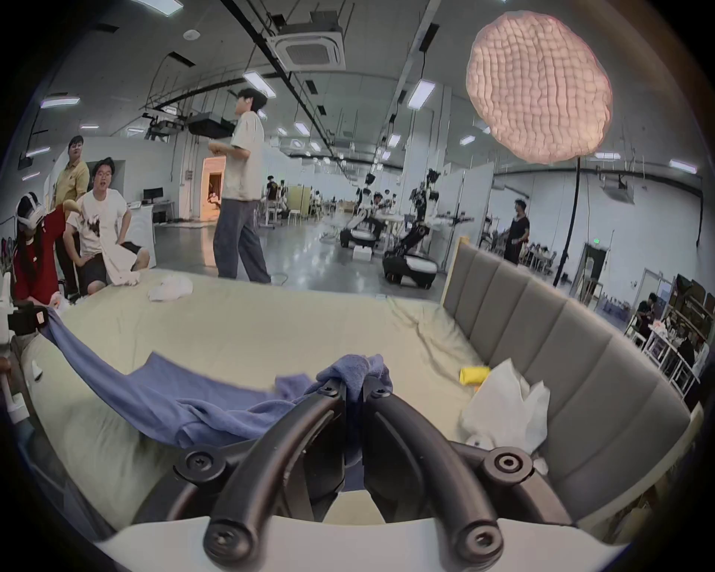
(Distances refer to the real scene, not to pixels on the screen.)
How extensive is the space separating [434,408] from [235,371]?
536mm

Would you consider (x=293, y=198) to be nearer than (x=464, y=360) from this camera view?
No

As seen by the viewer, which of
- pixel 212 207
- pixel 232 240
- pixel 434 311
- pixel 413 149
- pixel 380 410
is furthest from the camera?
pixel 212 207

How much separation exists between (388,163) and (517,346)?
7217 millimetres

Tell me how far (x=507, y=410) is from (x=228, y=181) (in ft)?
6.171

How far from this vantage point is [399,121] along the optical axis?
200.86 inches

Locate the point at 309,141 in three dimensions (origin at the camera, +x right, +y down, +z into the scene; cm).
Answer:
(-170.0, -509.1, 618.9)

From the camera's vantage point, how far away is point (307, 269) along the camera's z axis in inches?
107.89

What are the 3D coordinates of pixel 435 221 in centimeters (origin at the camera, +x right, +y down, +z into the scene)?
(91.3, -75.8, 229.7)

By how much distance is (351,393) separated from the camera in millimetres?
92

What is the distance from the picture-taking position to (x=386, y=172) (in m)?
6.183

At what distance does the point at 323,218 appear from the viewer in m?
6.399

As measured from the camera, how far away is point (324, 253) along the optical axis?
11.674 ft

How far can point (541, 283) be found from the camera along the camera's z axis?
0.449 meters

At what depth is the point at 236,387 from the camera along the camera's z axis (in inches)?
17.12

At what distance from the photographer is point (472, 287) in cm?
78.2

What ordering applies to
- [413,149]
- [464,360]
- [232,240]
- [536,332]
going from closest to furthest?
1. [536,332]
2. [464,360]
3. [232,240]
4. [413,149]

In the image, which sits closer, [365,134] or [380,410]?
[380,410]

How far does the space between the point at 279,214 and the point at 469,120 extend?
22.114 ft

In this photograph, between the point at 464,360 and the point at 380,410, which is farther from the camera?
the point at 464,360

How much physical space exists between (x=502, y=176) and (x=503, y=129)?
26.666 feet

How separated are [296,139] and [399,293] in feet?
22.922

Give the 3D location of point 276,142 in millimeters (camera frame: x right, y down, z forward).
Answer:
(-2906, -5136, 6042)
